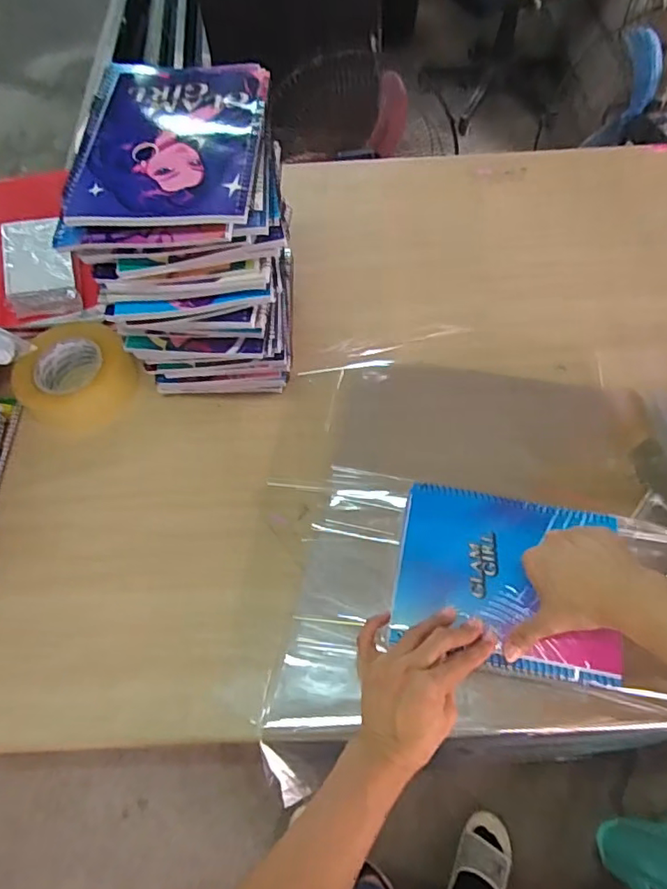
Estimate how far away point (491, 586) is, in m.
0.513
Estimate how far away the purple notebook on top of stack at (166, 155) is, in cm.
48.5
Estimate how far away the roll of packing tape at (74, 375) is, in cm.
66.4
